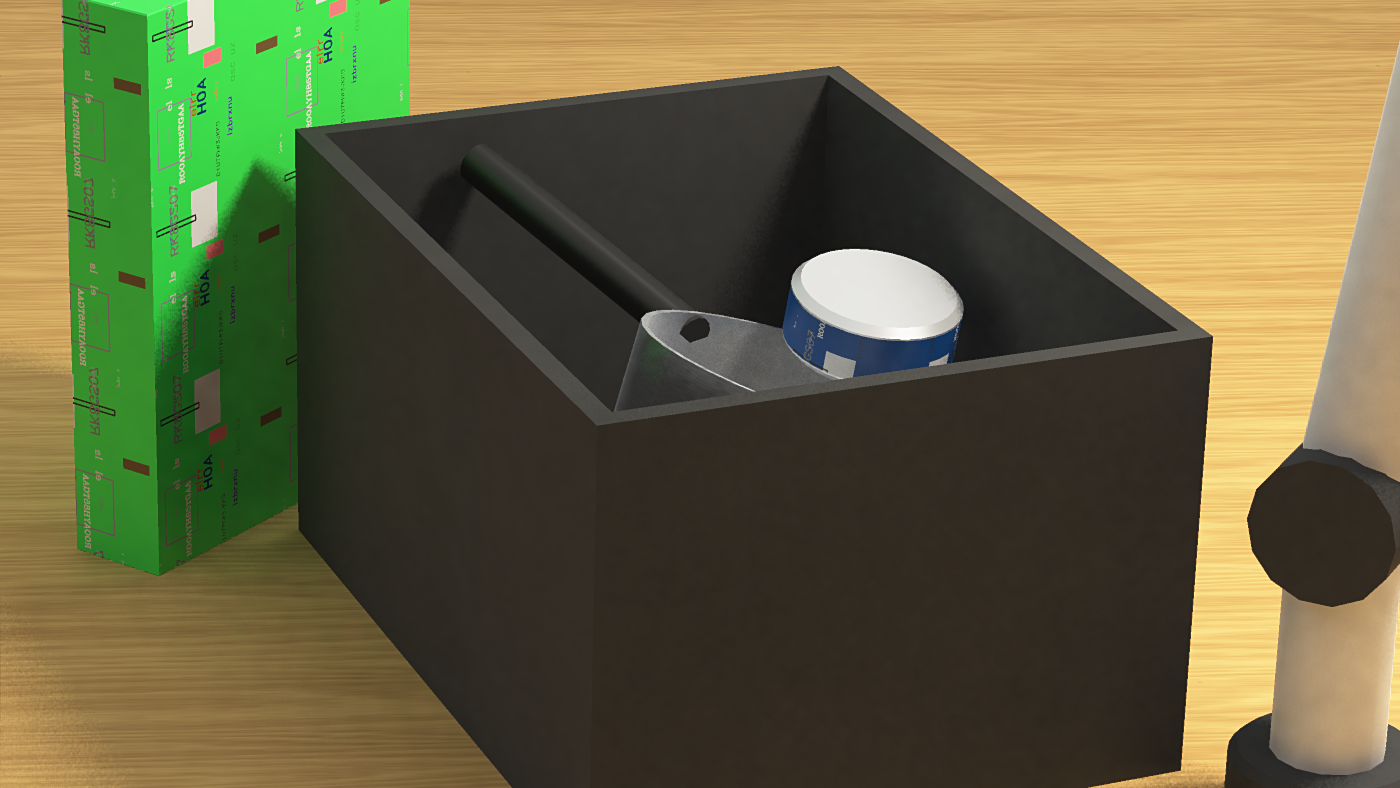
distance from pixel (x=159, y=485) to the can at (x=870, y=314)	0.38 m
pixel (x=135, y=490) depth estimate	2.32 m
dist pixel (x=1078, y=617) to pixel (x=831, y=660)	0.12 m
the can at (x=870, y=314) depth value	2.21 m
